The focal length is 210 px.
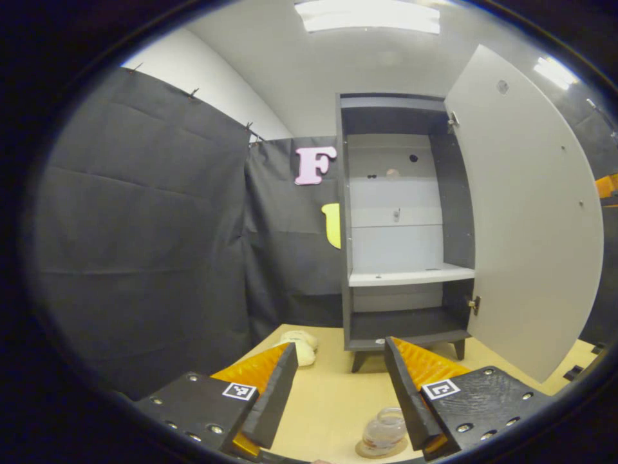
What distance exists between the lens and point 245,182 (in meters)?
1.361

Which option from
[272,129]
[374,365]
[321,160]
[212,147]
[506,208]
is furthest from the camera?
[272,129]

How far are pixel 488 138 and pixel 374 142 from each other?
0.569 meters

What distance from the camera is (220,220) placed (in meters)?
1.124

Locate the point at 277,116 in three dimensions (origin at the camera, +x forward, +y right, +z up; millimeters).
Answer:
(2793, -570, 2069)

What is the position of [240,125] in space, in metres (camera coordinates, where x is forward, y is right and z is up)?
(1.330, -0.555, 0.921)

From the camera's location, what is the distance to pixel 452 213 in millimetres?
589

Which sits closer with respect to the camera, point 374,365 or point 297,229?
point 374,365

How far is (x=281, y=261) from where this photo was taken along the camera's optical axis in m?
1.172

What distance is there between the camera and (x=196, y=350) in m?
0.732

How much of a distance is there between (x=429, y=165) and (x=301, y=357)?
96.7 centimetres

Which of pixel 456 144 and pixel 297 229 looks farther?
pixel 297 229

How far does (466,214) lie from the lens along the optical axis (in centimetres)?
48.1

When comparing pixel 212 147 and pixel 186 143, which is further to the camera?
pixel 212 147

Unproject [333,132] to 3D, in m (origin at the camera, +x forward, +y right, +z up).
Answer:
(3.253, 0.377, 2.009)

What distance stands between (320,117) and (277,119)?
2.235 feet

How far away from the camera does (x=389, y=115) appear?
1.912 ft

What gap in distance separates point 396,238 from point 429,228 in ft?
0.470

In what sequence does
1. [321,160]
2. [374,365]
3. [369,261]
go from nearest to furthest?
1. [374,365]
2. [369,261]
3. [321,160]

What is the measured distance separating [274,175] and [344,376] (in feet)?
4.410

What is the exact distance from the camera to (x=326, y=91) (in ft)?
7.032

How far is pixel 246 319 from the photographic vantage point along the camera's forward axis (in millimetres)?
1092

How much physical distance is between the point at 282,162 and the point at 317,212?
52.2 centimetres
